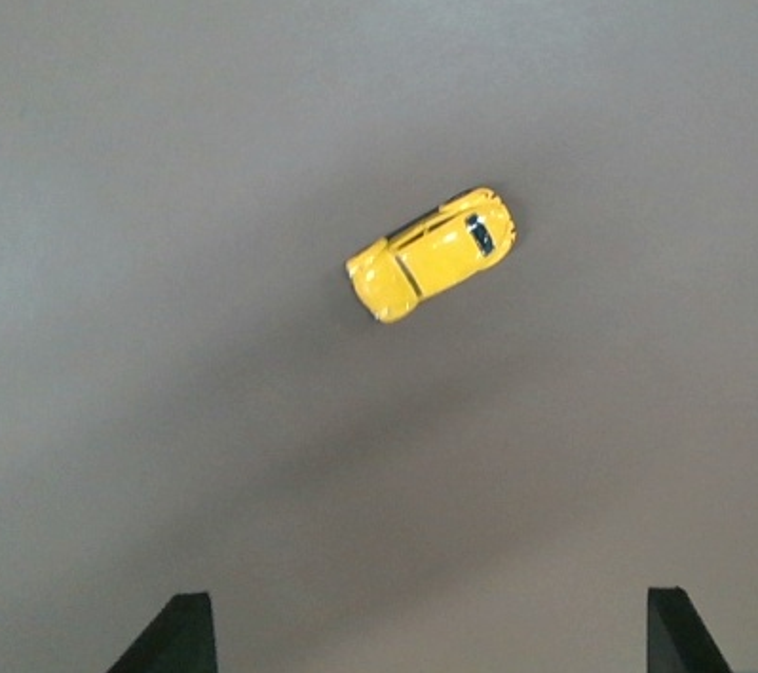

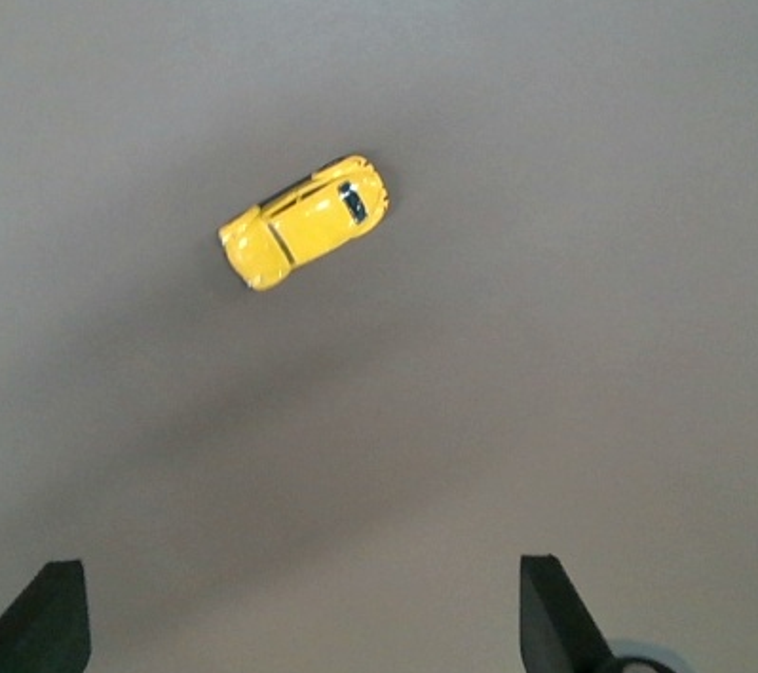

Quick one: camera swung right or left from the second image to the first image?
left
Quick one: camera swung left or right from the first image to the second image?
right
